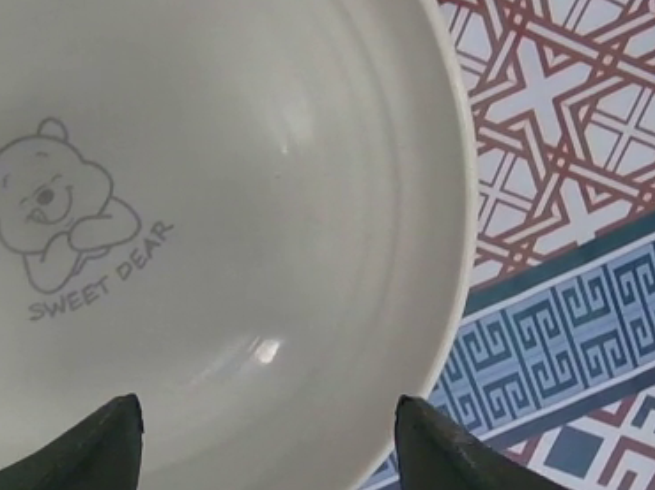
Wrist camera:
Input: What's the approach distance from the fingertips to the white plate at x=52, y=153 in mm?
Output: 60mm.
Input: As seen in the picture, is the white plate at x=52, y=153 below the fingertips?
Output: No.
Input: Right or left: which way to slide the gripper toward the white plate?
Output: Left.
